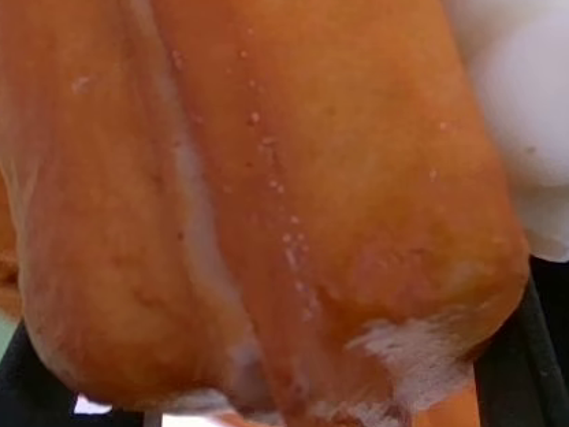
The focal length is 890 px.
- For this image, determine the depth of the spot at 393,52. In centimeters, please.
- Approximately 6.9 centimeters
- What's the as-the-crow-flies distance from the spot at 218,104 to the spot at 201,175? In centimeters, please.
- Approximately 0.6 centimeters
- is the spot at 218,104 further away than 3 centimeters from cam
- Yes
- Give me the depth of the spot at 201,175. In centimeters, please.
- Approximately 6.9 centimeters
